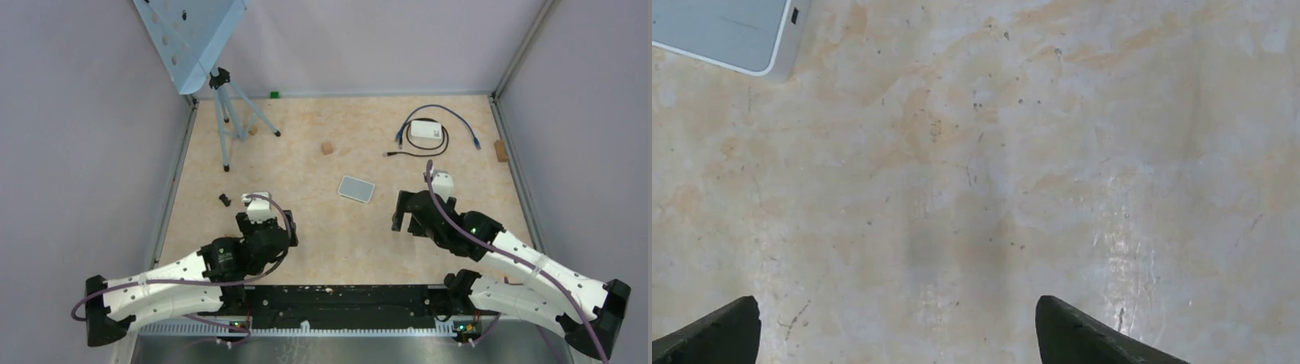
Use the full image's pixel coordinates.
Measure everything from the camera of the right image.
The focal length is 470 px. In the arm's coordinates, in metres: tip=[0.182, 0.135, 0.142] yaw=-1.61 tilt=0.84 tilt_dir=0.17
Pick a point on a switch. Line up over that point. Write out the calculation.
Switch: at (717, 18)
Going straight down, the gripper lands at: (950, 265)
Gap right in the image ≈ -0.133 m
Gap up in the image ≈ 0.144 m
Image right, in the arm's axes = (cos(yaw), sin(yaw)) = (cos(-1.61), sin(-1.61)) = (-0.039, -0.999)
Image up, in the arm's axes = (-sin(yaw), cos(yaw)) = (0.999, -0.039)
Move = gap right × image right + gap up × image up = -0.133 × (-0.039, -0.999) + 0.144 × (0.999, -0.039) = (0.149, 0.127) m
New position = tip + move = (0.182, 0.135) + (0.149, 0.127) = (0.331, 0.262) m
Length of the move = √(0.149² + 0.127²) = 0.196 m
Lined up before moving (within 0.02 m)? 0.196 ≥ 0.02, so no
